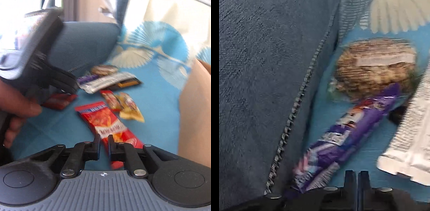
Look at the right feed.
**Jaw opening for the purple bar at pixel column 345, row 136?**
~2.4 cm

**How far back from the lens is the purple bar at pixel column 345, row 136?**
~17.2 cm

